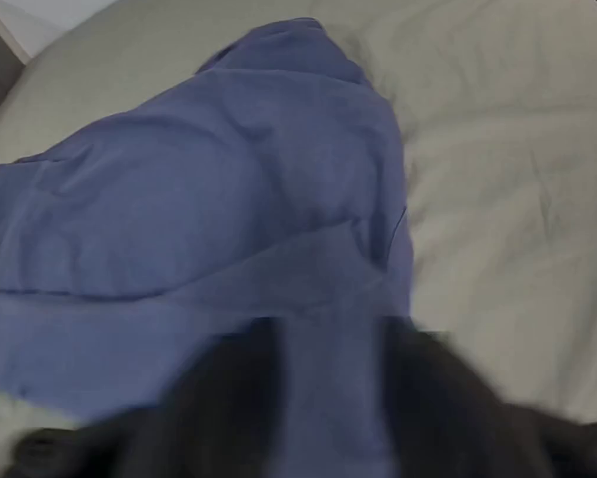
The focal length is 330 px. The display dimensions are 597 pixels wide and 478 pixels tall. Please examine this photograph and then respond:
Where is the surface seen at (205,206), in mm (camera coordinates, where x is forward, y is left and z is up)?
(238, 68, 22)

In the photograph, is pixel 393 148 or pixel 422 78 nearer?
pixel 393 148

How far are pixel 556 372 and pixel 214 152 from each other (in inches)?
11.02

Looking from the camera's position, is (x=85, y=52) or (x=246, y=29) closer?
(x=246, y=29)

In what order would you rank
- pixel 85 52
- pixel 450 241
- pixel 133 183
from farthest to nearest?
pixel 85 52
pixel 133 183
pixel 450 241

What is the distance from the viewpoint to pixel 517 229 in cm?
19.7

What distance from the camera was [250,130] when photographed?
0.793 feet

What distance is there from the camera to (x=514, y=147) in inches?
8.65

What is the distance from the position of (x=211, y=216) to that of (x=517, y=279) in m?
0.213

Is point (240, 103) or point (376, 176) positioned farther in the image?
point (240, 103)

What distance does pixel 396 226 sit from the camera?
20.6cm

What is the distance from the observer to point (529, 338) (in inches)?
6.65

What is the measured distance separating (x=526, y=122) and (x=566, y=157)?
46mm

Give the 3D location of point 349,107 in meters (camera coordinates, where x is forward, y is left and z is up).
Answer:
(0.227, -0.037, 0.095)

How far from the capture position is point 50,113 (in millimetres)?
497

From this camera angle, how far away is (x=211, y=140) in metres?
0.246

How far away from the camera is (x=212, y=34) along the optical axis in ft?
1.380

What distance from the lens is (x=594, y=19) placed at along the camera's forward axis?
0.808ft

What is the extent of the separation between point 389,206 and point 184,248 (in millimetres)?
147

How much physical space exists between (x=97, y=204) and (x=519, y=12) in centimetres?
51.2

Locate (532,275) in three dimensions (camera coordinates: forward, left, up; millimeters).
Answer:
(183, -149, -30)

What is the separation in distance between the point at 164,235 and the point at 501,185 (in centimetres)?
25.3

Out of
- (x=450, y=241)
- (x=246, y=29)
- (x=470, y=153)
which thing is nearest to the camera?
(x=450, y=241)
